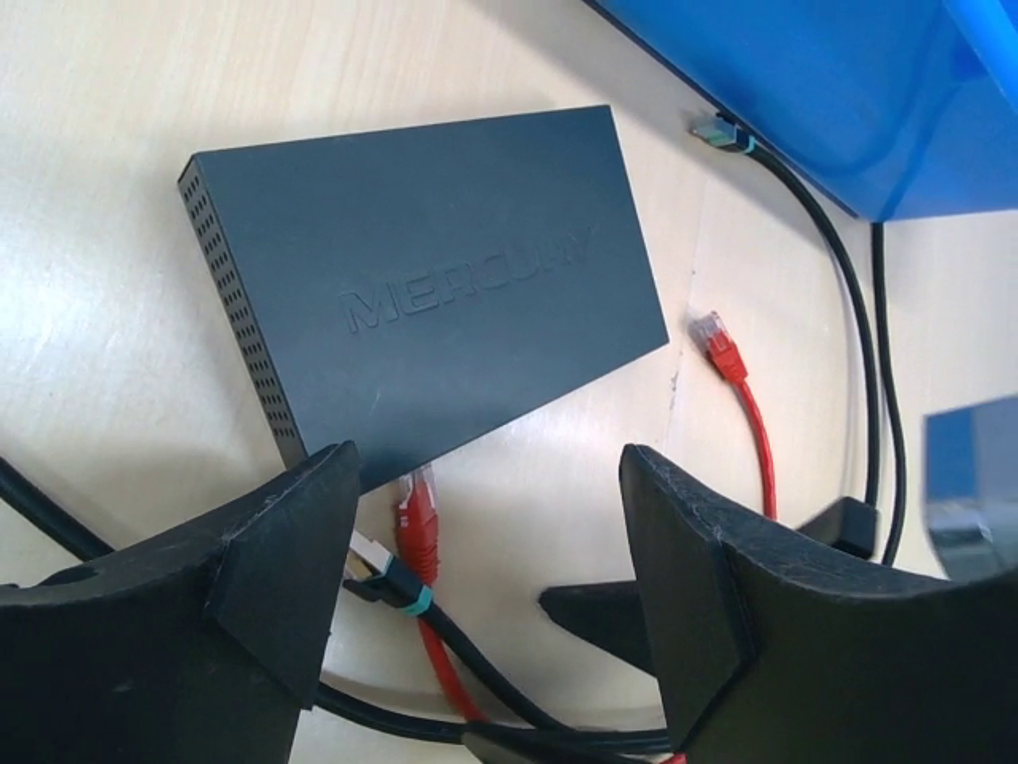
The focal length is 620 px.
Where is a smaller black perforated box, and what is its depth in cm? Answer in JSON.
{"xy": [422, 282], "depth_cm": 18.8}
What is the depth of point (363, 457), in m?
0.174
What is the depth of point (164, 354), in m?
0.167
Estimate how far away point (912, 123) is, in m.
0.293
